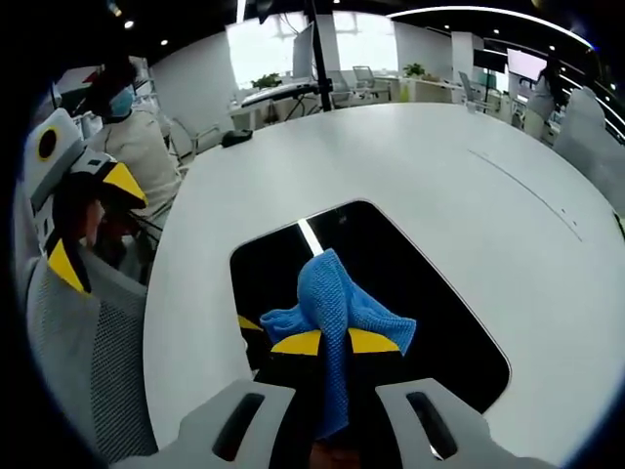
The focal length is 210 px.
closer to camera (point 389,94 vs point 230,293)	point 230,293
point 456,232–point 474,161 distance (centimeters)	21.5
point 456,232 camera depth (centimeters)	18.2
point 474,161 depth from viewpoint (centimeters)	28.1
